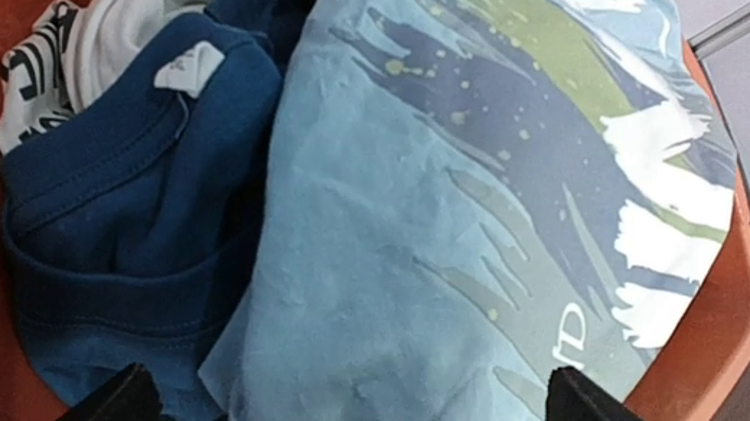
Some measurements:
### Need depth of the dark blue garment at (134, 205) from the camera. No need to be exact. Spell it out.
Twelve centimetres.

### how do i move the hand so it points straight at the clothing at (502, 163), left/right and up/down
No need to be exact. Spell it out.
Right by four centimetres and up by three centimetres.

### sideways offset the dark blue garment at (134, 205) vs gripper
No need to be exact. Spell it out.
Left by six centimetres.

